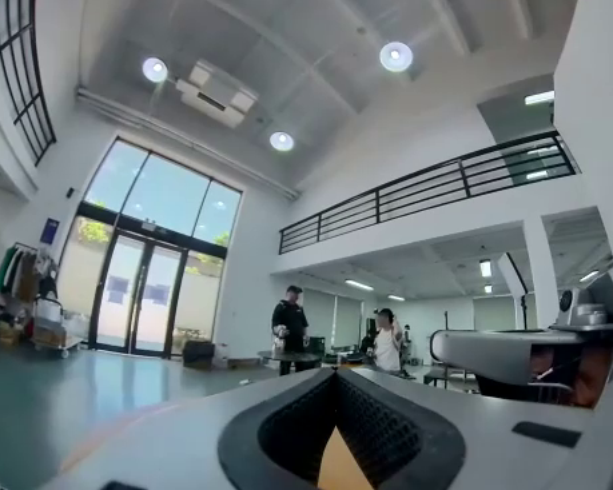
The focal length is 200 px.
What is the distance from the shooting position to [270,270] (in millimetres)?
5055

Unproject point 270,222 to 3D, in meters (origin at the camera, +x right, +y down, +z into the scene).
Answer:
(-0.955, -0.605, 5.369)

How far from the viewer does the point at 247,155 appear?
199.16 inches

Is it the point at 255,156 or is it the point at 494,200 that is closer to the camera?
the point at 494,200

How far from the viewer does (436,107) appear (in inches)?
111.53

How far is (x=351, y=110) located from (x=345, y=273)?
151.69 inches

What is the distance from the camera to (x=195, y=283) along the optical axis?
4.115m

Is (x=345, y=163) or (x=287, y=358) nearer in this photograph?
(x=287, y=358)

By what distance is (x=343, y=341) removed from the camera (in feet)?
19.946

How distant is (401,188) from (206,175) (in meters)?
4.390

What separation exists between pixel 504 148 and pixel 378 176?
2061 mm

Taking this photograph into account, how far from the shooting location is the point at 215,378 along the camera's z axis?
283.9cm

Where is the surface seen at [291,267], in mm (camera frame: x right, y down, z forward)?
(-330, 499, 4440)

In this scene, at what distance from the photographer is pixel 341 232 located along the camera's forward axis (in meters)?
3.879

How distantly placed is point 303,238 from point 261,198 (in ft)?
5.607

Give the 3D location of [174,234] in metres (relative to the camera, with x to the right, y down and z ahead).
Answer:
(-2.811, -0.277, 4.001)

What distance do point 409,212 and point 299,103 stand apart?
3.464 m

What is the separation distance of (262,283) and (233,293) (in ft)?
2.512

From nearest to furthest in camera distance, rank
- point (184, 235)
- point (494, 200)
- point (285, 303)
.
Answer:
1. point (494, 200)
2. point (285, 303)
3. point (184, 235)

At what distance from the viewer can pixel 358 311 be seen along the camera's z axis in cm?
669.6

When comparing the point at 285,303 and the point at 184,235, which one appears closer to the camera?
the point at 285,303

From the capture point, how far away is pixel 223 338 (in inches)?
154.26

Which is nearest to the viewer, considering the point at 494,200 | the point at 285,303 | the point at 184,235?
the point at 494,200
